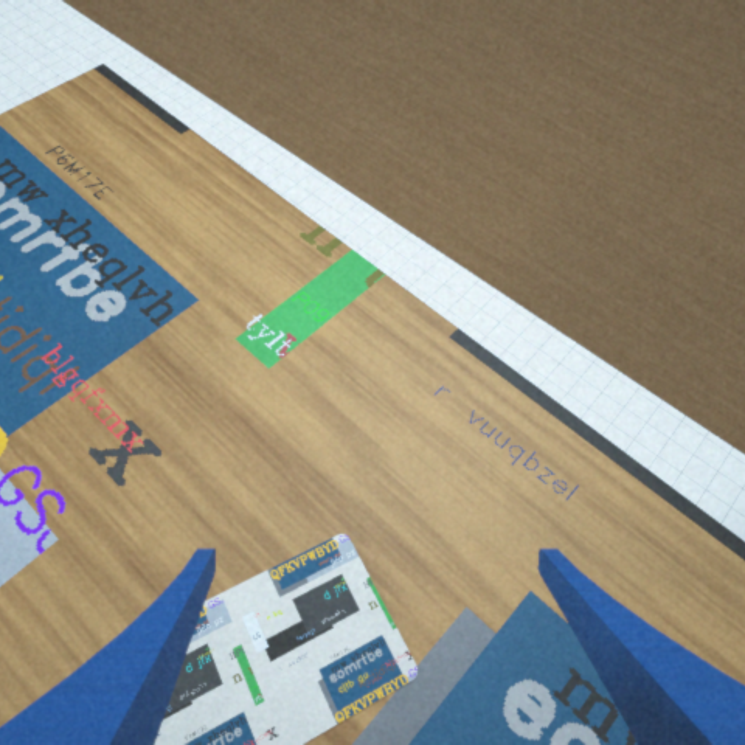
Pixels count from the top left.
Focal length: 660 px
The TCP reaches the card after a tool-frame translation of 2.6 centimeters left, 5.7 centimeters down and 5.1 centimeters forward.
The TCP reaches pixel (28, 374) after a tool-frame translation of 13.6 centimeters left, 2.7 centimeters up and 11.9 centimeters forward.
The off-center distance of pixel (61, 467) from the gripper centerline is 11.4 centimeters left.
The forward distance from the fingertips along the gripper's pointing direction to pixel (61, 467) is 9.3 centimeters.
